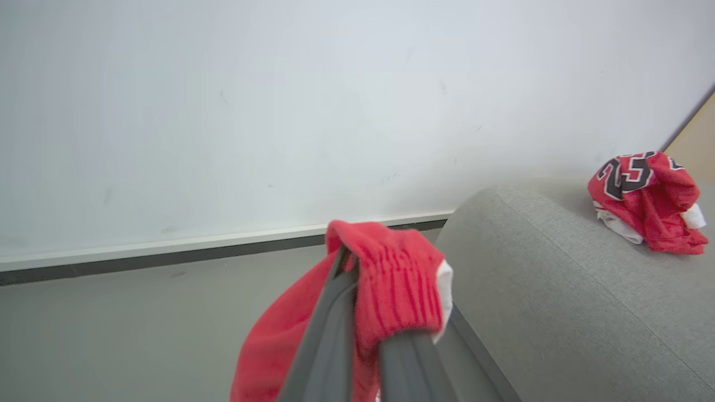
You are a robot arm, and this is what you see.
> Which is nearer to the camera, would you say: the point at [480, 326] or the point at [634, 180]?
The point at [634, 180], I think.
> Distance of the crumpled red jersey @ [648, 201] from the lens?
About 372 millimeters from the camera.
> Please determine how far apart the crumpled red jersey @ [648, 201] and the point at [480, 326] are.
About 319 millimeters.
